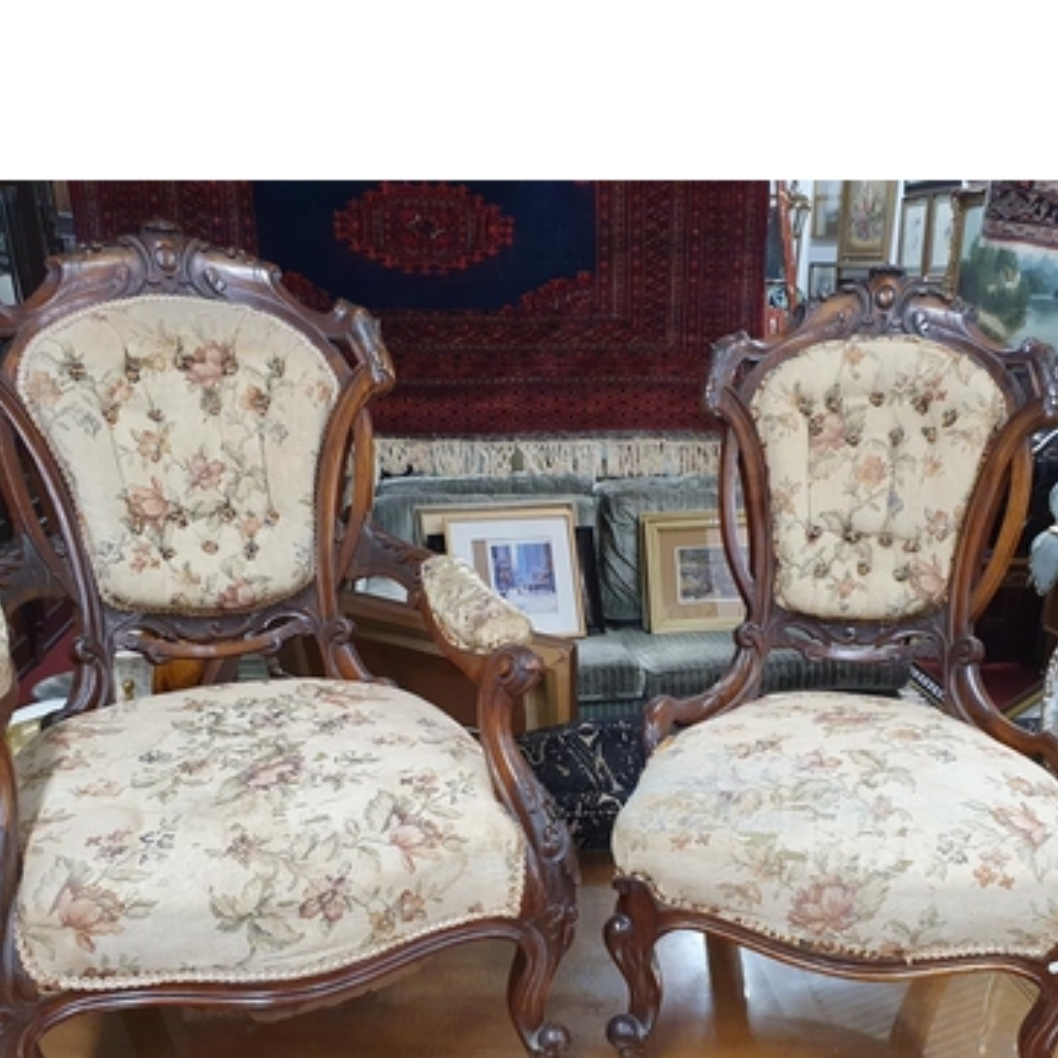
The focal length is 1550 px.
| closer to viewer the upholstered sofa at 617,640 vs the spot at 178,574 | The spot at 178,574 |
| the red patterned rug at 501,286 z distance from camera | 2.68 metres |
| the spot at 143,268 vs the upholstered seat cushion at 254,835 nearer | The upholstered seat cushion at 254,835 |
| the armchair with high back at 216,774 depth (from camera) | 1.75 metres |
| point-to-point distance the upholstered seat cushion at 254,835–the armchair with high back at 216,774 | 0.12 metres |
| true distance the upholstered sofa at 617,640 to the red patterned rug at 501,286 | 0.70 metres |
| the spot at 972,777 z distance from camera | 1.78 metres |
